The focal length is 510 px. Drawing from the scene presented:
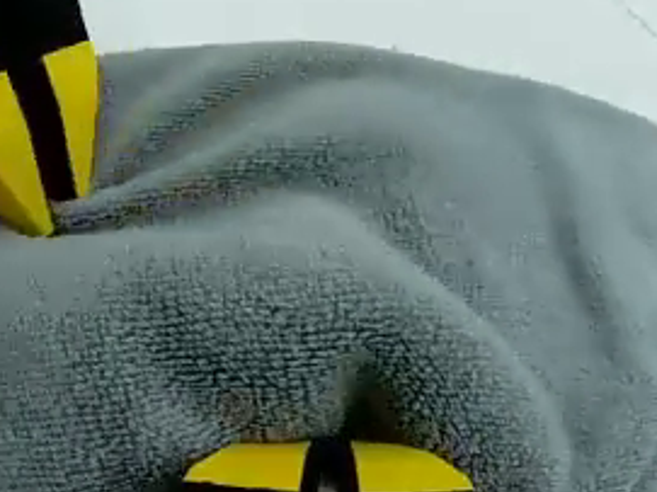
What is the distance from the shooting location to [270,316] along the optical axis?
0.099m

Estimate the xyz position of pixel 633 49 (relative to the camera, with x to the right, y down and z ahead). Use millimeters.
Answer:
(248, -151, 337)

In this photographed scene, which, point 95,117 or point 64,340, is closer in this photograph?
point 64,340

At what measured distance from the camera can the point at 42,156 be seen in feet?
0.400

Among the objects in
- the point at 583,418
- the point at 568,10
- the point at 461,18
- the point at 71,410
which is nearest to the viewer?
the point at 71,410

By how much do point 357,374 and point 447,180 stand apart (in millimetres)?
70

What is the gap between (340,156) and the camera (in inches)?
5.46

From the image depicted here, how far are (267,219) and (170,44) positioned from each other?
121mm

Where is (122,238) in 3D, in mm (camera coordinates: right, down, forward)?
(-46, -1, 109)

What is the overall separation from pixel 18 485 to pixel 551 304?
0.140 metres

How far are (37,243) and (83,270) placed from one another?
0.020 meters

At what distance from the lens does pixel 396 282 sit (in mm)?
106

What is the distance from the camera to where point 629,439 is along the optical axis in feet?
0.378

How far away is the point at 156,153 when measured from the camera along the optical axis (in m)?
0.139

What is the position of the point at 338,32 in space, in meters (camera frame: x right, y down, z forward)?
(0.005, -0.102, 0.229)

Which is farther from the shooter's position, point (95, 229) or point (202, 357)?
point (95, 229)

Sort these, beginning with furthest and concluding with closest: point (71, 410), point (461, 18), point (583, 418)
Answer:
1. point (461, 18)
2. point (583, 418)
3. point (71, 410)

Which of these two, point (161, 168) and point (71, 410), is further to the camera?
point (161, 168)

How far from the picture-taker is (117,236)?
11.0 cm

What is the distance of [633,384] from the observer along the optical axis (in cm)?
12.6

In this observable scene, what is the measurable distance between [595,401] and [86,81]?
0.543 ft

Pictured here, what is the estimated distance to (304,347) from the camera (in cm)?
9.8

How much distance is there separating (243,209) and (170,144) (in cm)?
3.7
